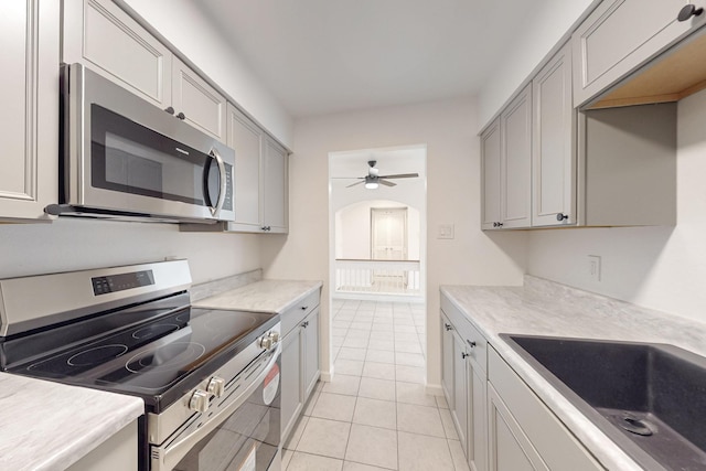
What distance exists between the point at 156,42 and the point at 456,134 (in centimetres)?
201

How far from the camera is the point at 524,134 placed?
4.89ft

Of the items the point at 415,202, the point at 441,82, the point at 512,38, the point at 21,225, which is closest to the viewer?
the point at 21,225

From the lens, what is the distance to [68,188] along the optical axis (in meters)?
0.76

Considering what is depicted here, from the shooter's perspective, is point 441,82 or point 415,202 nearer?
point 441,82

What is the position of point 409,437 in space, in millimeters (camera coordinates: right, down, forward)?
(371, 1317, 1720)

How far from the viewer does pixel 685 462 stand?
731 mm

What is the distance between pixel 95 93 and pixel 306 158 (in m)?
1.72

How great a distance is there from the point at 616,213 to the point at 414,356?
232 cm

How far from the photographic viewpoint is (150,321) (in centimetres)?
127

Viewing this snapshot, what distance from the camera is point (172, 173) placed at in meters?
1.08

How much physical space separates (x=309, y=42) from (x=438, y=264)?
70.8 inches

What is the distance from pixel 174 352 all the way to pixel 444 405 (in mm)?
1960

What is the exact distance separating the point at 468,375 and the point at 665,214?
1110 mm

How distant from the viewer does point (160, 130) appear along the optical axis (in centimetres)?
102

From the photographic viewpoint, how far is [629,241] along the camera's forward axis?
1229mm

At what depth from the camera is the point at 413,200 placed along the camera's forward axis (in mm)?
5785

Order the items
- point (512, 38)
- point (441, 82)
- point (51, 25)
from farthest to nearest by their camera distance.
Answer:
point (441, 82) → point (512, 38) → point (51, 25)

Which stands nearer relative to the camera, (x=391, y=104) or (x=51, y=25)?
(x=51, y=25)

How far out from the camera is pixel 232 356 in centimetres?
101

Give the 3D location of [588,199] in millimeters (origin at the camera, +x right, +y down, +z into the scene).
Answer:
(957, -148, 1071)

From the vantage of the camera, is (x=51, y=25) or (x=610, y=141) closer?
(x=51, y=25)

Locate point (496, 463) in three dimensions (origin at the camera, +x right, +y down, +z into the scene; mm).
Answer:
(580, 921, 1062)
